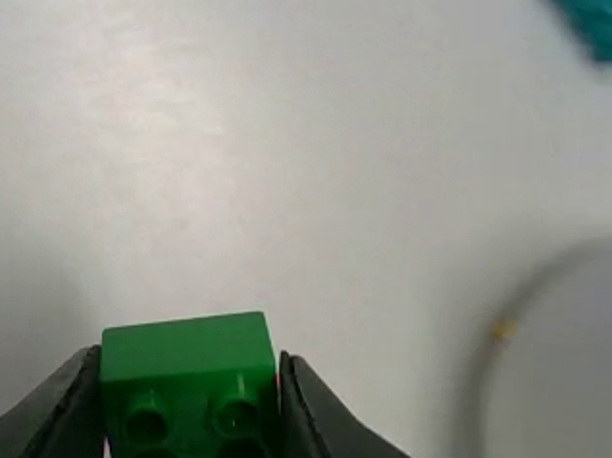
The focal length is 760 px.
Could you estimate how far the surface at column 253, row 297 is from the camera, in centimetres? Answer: Around 27.9 cm.
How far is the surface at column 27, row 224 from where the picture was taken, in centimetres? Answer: Around 24.9 cm.
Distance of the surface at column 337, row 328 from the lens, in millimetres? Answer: Around 292 mm.
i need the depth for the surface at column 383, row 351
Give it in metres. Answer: Around 0.299 m.
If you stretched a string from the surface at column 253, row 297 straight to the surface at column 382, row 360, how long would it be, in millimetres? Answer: Around 60 mm.
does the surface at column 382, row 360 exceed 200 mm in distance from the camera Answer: Yes.
